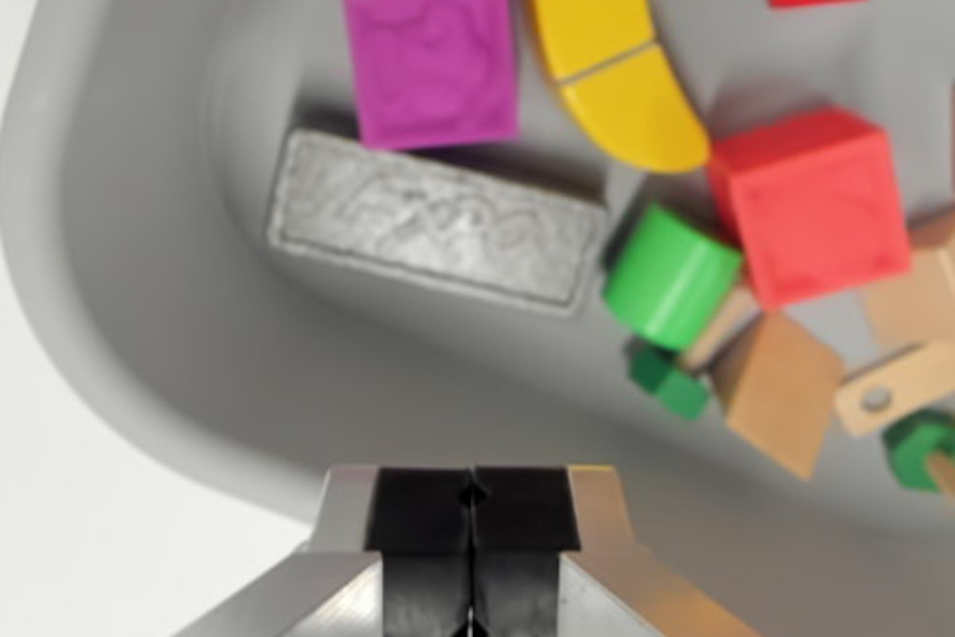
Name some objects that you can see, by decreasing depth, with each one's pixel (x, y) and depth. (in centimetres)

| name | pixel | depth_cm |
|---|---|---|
| wooden block | [776, 385] | 40.1 |
| green cylinder block | [670, 276] | 37.0 |
| yellow curved block | [636, 109] | 36.2 |
| red cube block | [812, 199] | 34.7 |

